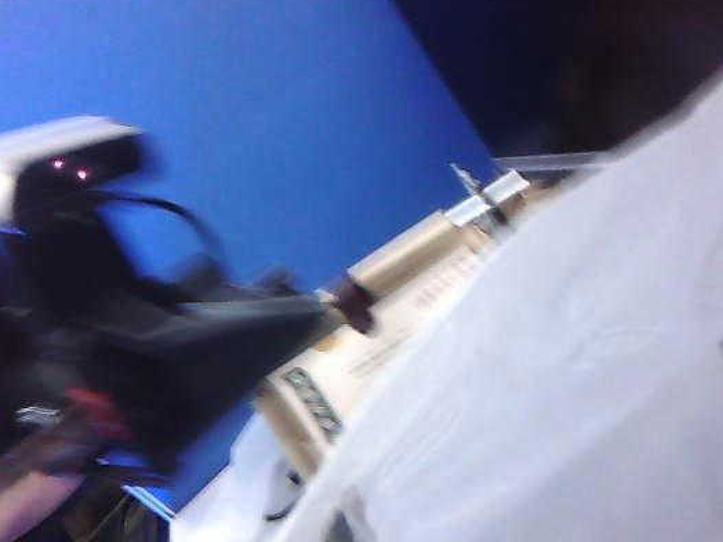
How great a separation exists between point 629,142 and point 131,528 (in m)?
0.993

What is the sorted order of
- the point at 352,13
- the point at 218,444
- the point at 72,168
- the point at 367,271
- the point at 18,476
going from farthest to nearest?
the point at 218,444 → the point at 352,13 → the point at 367,271 → the point at 72,168 → the point at 18,476

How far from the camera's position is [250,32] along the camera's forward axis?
540 millimetres

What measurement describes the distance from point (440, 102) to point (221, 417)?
1.485ft

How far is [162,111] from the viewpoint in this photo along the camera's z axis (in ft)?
1.769

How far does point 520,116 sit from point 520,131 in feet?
0.041

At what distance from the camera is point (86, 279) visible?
240 millimetres

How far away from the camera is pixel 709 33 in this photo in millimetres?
211

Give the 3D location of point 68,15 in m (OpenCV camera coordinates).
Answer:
(-0.229, -0.199, 0.502)

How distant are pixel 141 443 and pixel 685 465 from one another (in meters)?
0.174

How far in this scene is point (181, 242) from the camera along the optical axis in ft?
1.877

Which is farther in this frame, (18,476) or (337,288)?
(337,288)

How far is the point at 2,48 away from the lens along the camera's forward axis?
0.497 meters

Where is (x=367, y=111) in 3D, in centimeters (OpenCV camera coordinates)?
(0.6, -14.9, 58.6)

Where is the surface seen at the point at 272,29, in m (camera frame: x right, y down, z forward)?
(-0.076, -0.207, 0.543)

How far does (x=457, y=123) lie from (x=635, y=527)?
0.485 meters

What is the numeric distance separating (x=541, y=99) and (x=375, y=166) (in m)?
0.304

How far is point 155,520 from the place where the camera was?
1026 millimetres

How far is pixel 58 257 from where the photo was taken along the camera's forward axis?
0.230m

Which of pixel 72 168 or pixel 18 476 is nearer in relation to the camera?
pixel 18 476

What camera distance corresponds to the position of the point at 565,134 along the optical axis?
0.313 meters

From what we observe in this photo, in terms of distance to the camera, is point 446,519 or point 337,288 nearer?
point 446,519

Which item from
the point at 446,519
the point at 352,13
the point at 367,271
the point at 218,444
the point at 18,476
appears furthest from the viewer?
the point at 218,444
